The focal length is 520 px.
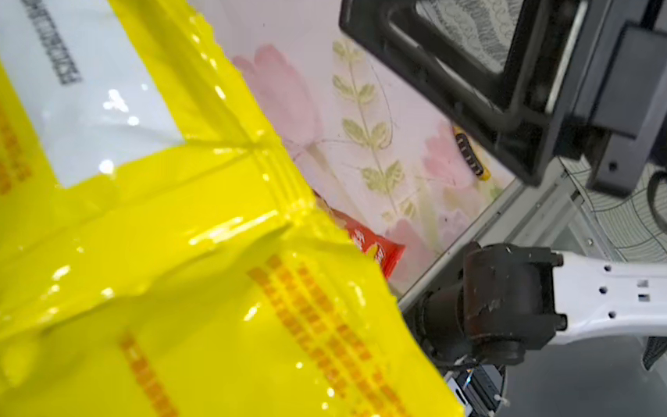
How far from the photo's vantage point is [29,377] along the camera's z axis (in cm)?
7.6

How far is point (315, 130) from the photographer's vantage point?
0.53m

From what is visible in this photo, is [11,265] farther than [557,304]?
No

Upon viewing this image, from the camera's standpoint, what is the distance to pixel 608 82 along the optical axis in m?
0.14

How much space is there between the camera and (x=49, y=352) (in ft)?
0.25

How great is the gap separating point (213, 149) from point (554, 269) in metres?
0.35

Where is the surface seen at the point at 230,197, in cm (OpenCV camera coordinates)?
(-1.6, -0.1, 8.5)

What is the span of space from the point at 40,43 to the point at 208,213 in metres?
0.04

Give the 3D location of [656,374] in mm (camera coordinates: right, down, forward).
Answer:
(428, 205, 634)

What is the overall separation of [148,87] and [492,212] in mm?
558

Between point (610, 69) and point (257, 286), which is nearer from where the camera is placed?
point (257, 286)

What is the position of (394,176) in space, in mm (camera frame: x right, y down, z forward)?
(67, -29, 554)

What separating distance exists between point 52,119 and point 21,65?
0.038 ft

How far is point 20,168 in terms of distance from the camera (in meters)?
0.09

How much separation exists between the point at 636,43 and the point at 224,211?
12.0 cm

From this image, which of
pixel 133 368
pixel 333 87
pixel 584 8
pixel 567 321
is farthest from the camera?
pixel 333 87

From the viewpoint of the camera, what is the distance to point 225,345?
0.08 metres

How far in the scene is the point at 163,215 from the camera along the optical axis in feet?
0.27

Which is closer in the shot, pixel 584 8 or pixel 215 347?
pixel 215 347

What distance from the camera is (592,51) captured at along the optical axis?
0.14m

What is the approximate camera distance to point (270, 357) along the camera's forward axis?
0.250 feet

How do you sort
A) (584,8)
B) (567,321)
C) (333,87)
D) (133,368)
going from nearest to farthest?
1. (133,368)
2. (584,8)
3. (567,321)
4. (333,87)
